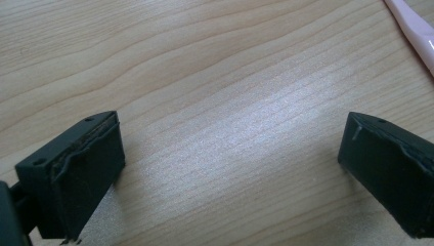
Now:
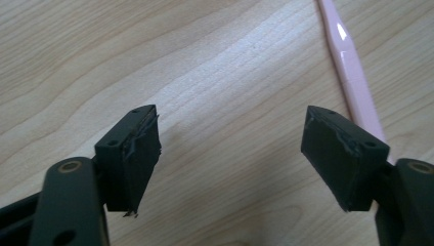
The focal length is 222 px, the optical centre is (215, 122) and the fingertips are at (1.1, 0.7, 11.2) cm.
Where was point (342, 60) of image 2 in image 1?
[427, 45]
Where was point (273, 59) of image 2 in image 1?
[341, 46]
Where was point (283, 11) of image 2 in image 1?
[348, 7]
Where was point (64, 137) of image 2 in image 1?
[108, 96]
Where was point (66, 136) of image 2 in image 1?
[109, 95]
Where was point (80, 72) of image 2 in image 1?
[140, 37]
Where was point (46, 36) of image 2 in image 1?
[115, 7]
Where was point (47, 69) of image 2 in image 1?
[107, 32]
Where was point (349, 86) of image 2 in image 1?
out of view
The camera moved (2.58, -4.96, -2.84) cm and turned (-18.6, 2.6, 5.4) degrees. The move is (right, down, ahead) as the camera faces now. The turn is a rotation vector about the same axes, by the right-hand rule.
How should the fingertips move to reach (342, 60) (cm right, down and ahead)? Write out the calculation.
Same point in image 1: (427, 45)
Lens distortion: small
With the camera's turn undone = (427, 45) rotated by (18.6, -2.6, -5.4) degrees = (436, -68)
Shift in y = -68 - 60 = -128 px
Pixels from centre = -68 - 122 = -190 px
Depth = (focal length * move down - pixels from centre * move ahead) / shift = (222 * (-4.96) - (-190) * (-2.84)) / (-128) = (-1101.12 - 539.6) / (-128) = -1640.72 / (-128) = 12.8 cm
Right of the camera = (x - centre x) * depth / focal length = (342 - 215) * 12.8 / 222 = 7.3 cm
Down from the camera = (y - centre y) * depth / focal length = (60 - 122) * 12.8 / 222 = -3.6 cm
Offset = (right, down, depth) - fingertips = (7.3, -3.6, 12.8) - (1.1, 0.7, 11.2) = (6.2, -4.3, 1.6) cm
Between the fingers? no
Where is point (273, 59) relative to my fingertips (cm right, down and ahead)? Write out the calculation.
Same point in image 1: (341, 46)
Lens distortion: small
With the camera's turn undone = (341, 46) rotated by (18.6, -2.6, -5.4) degrees = (339, -59)
Shift in y = -59 - 59 = -118 px
Pixels from centre = -59 - 122 = -181 px
Depth = (focal length * move down - pixels from centre * move ahead) / shift = (222 * (-4.96) - (-181) * (-2.84)) / (-118) = (-1101.12 - 514.04) / (-118) = -1615.16 / (-118) = 13.7 cm
Right of the camera = (x - centre x) * depth / focal length = (273 - 215) * 13.7 / 222 = 3.6 cm
Down from the camera = (y - centre y) * depth / focal length = (59 - 122) * 13.7 / 222 = -3.9 cm
Offset = (right, down, depth) - fingertips = (3.6, -3.9, 13.7) - (1.1, 0.7, 11.2) = (2.5, -4.6, 2.5) cm
Between the fingers? no
